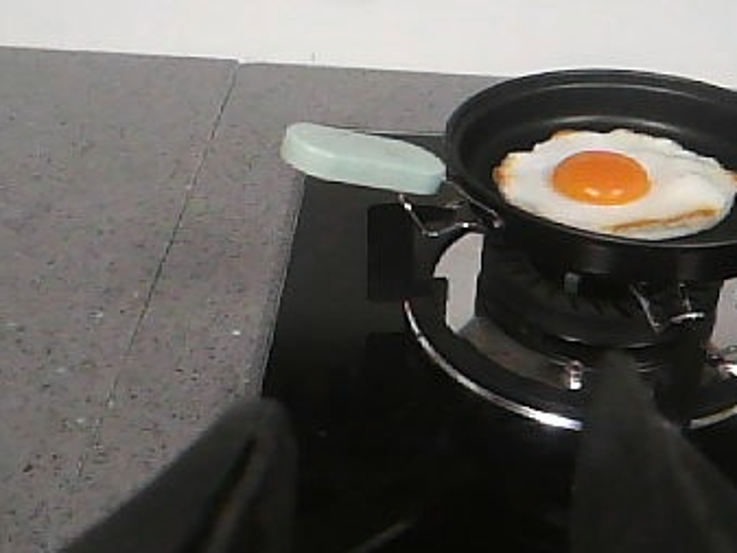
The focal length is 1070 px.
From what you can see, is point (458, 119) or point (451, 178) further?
point (458, 119)

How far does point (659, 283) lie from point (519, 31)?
1.141ft

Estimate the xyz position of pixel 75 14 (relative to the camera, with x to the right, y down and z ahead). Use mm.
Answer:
(-190, -172, 714)

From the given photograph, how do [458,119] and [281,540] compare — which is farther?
[458,119]

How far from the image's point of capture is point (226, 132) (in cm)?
64.3

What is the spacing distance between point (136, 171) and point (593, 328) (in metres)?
0.285

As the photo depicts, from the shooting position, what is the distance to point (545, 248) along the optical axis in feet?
1.329

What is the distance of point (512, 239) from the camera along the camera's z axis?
1.368 ft

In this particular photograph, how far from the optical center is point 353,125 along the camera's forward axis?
0.655 m

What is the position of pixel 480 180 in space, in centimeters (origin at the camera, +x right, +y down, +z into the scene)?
(4.7, -4.1, 45.3)

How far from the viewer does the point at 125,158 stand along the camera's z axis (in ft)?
2.020

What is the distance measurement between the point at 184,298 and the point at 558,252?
0.190 metres

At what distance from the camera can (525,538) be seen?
38.9 centimetres

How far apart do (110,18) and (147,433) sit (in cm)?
37.2

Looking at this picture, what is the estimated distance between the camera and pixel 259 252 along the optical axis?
54.1 centimetres

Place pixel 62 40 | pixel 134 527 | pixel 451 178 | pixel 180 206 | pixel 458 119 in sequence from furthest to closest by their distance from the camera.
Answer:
pixel 62 40 → pixel 180 206 → pixel 458 119 → pixel 451 178 → pixel 134 527

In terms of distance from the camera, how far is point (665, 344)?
0.432 meters

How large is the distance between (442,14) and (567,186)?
291 mm

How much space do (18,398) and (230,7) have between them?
13.55 inches

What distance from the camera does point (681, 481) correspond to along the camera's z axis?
9.9cm

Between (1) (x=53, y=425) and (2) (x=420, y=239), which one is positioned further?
(2) (x=420, y=239)

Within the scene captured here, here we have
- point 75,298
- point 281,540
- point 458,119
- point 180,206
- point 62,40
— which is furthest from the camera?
point 62,40

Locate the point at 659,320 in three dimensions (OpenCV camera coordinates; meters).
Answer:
(0.113, 0.017, 0.412)
